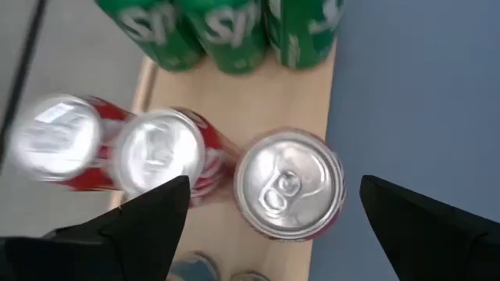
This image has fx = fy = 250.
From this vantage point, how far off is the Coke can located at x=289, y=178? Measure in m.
Measured from the camera, the Coke can located at x=289, y=178 is 0.121 m away.
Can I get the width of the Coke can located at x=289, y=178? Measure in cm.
The span of the Coke can located at x=289, y=178 from edge to edge is 5.2 cm.
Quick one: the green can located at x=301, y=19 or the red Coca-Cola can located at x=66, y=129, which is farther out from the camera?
Given the red Coca-Cola can located at x=66, y=129 and the green can located at x=301, y=19, the farther one from the lens is the green can.
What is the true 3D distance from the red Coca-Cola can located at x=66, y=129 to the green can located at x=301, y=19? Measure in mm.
A string stretched from the red Coca-Cola can located at x=66, y=129 to the green can located at x=301, y=19 would measure 166 mm.
